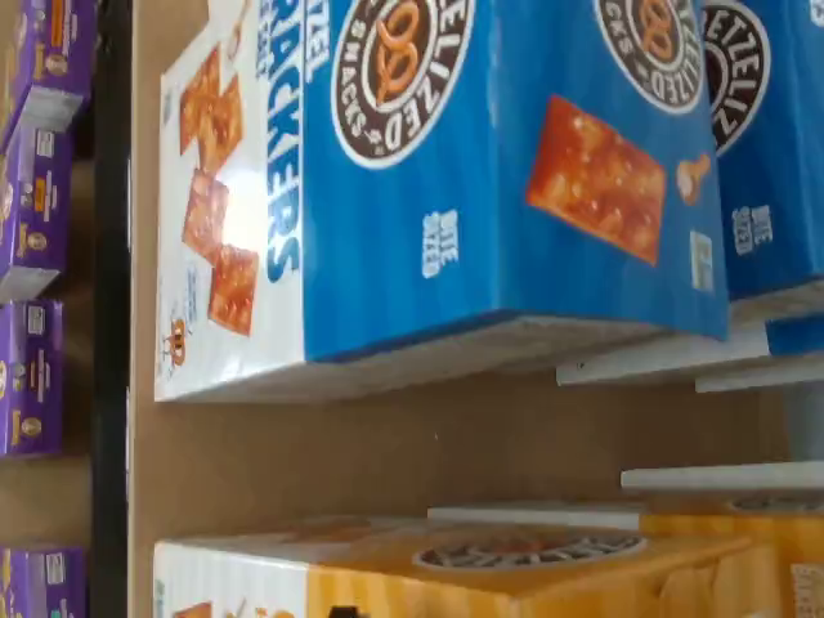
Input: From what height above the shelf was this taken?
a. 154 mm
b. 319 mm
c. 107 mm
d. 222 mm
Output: b
